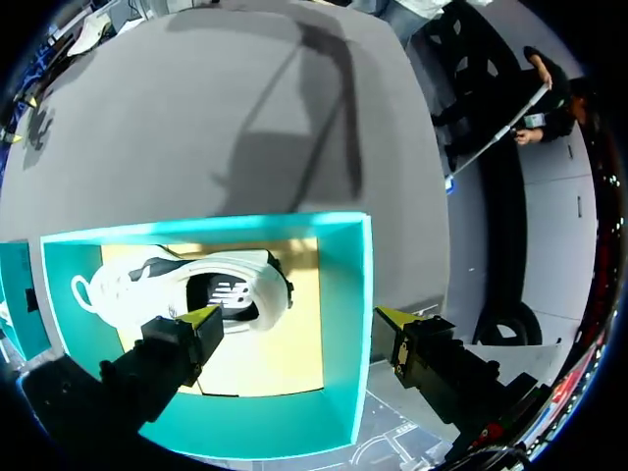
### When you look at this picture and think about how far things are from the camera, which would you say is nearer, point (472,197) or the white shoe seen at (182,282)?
the white shoe seen at (182,282)

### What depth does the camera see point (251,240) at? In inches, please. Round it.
That's 10 inches.

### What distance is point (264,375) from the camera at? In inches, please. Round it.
It's about 11 inches away.

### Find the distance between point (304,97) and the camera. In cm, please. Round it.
That's 29 centimeters.

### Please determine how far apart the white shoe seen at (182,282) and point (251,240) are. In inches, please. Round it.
About 4 inches, straight-line.

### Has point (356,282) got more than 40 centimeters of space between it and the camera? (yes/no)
No.

